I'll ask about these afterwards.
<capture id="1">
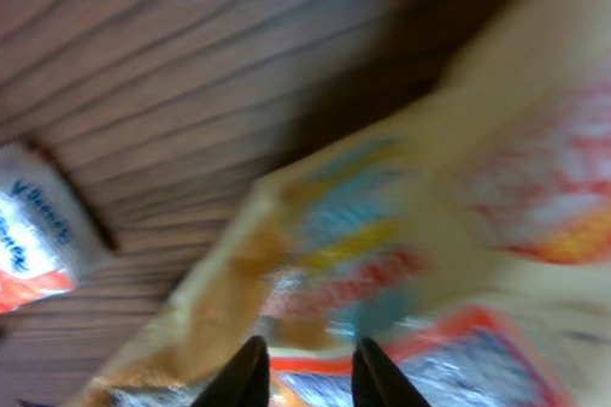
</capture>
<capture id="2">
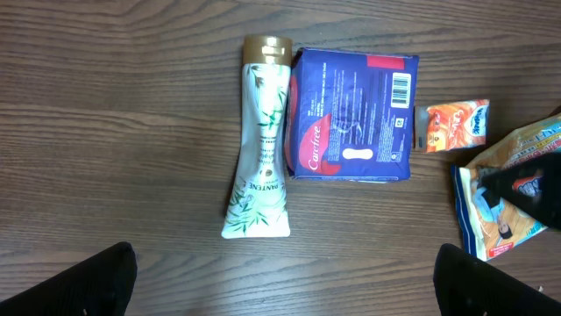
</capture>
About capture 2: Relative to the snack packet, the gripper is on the left.
